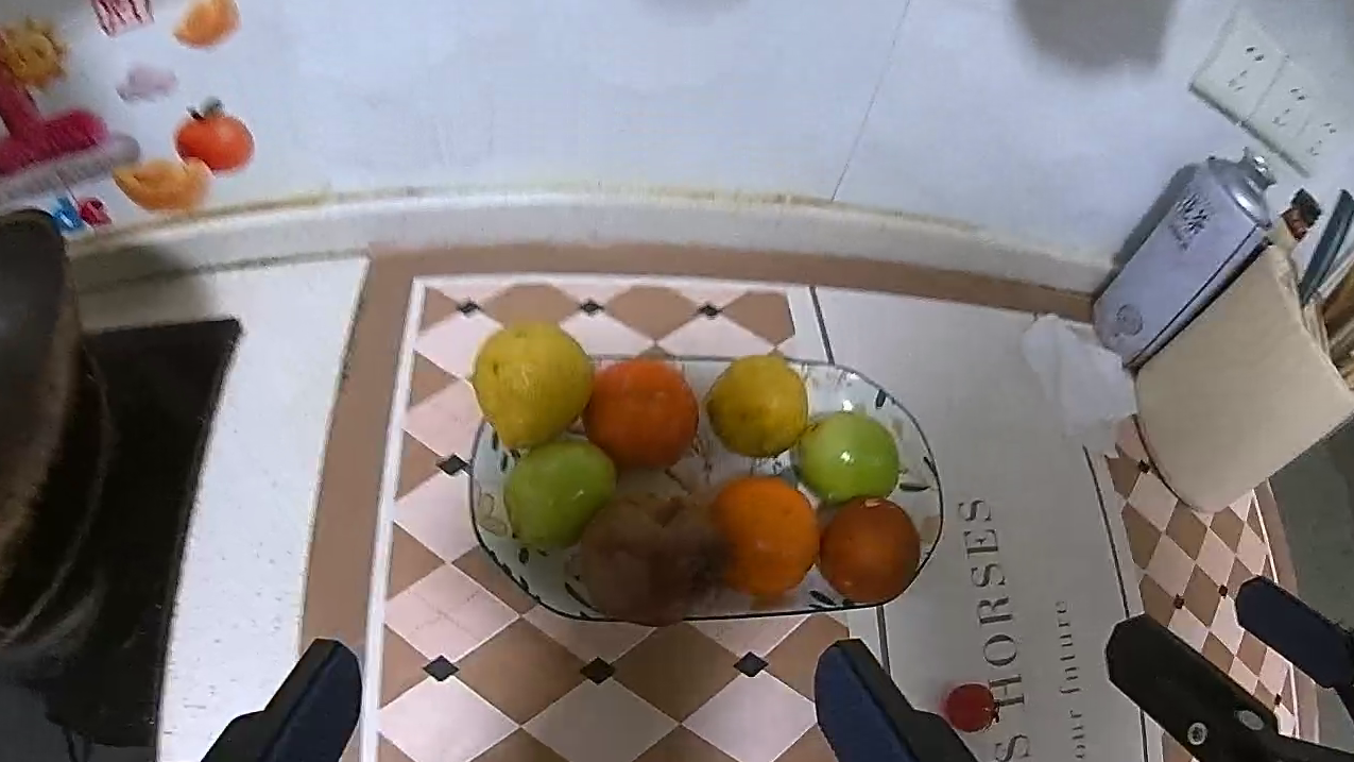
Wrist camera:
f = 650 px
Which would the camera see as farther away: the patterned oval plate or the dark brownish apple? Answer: patterned oval plate
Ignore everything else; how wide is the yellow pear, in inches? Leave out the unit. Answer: 2.4
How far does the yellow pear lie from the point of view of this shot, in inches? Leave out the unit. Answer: 12.3
